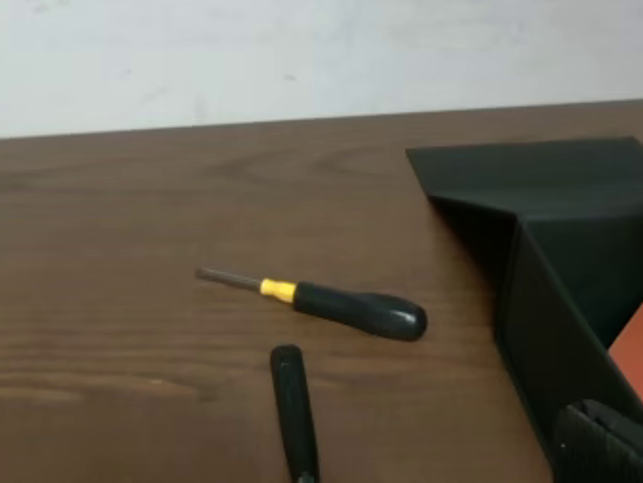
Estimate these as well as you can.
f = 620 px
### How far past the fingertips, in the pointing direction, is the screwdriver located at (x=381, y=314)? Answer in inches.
Approx. 8.4 in

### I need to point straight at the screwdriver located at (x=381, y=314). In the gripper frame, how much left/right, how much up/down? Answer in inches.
2.7 in right; 5.2 in down

